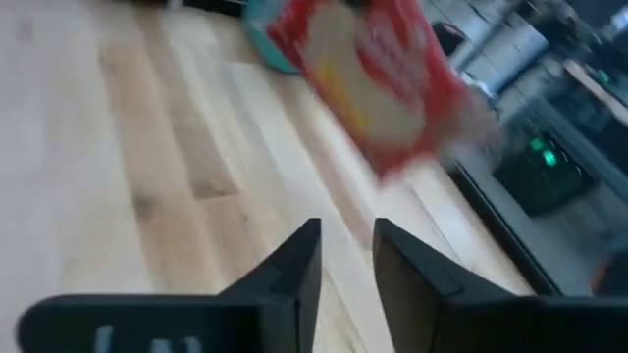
Where in the image can you see the bag?
Answer:
(x=378, y=69)
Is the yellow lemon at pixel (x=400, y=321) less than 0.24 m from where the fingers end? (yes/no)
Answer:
not in frame
